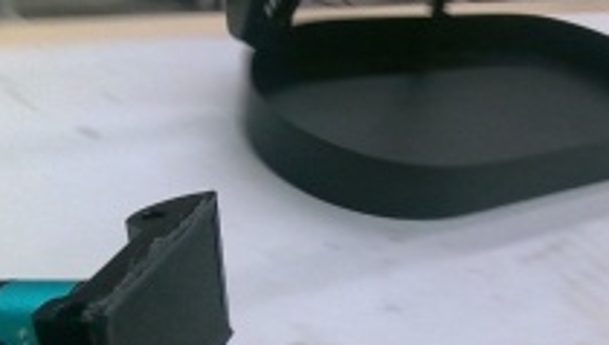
**Question:** Looking at this photo, is the spot at pixel 410,186 farther from the camera than the spot at pixel 242,108?
A: Yes
B: No
**Answer:** B: No

**Question:** Determine the distance from the spot at pixel 242,108 to the spot at pixel 221,100.
A: 2 centimeters
B: 3 centimeters
**Answer:** B: 3 centimeters

**Question:** What's the camera depth reading for the spot at pixel 543,33?
A: 188 centimeters
B: 45 centimeters
C: 92 centimeters
**Answer:** B: 45 centimeters

**Question:** The spot at pixel 392,120 is how far from the camera?
A: 12 centimeters
B: 36 centimeters
C: 21 centimeters
**Answer:** B: 36 centimeters

